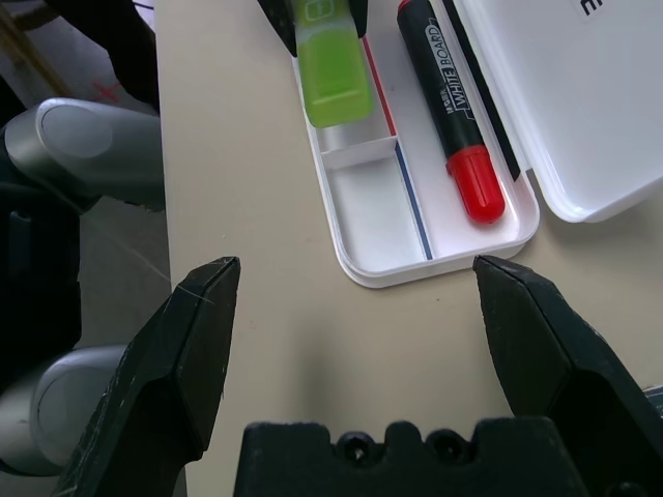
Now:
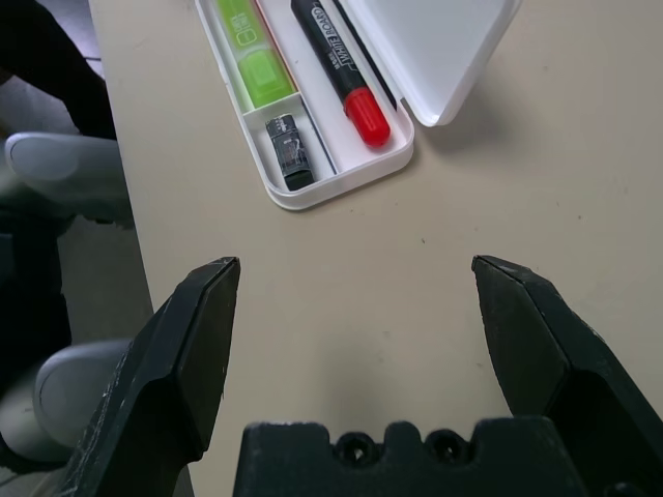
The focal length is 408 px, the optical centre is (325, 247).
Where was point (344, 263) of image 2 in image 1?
[422, 371]
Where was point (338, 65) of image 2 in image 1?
[451, 109]
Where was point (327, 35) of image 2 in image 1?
[442, 66]
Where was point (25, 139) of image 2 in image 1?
[59, 106]
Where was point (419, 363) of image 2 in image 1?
out of view
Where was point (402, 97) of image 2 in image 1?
[529, 168]
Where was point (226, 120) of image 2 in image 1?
[297, 150]
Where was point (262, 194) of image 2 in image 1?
[330, 256]
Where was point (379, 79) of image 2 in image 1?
[499, 135]
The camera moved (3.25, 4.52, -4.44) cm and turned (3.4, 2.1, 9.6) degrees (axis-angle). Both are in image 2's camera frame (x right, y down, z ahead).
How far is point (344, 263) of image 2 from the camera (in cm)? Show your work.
Same point in image 1: (422, 371)
Lens distortion: small
Without the rotation = (422, 371) rotated by (-3.4, -2.1, -9.6) degrees = (430, 380)
Shift in y = 380 − 263 = 117 px
Pixels from centre = 380 − 247 = 133 px
Depth = (focal length × move down − pixels from centre × move ahead) ÷ shift = (408 × 4.52 − 133 × (-4.44)) ÷ 117 = (1844.16 − (-590.52)) ÷ 117 = 2434.68 ÷ 117 = 20.8 cm
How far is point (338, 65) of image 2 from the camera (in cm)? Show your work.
Same point in image 1: (451, 109)
Lens distortion: small
Without the rotation = (451, 109) rotated by (-3.4, -2.1, -9.6) degrees = (411, 119)
Shift in x = 411 − 338 = 73 px
Pixels from centre = 411 − 325 = 86 px
Depth = (focal length × move right − pixels from centre × move ahead) ÷ shift = (408 × 3.25 − 86 × (-4.44)) ÷ 73 = (1326 − (-381.84)) ÷ 73 = 1707.84 ÷ 73 = 23.4 cm
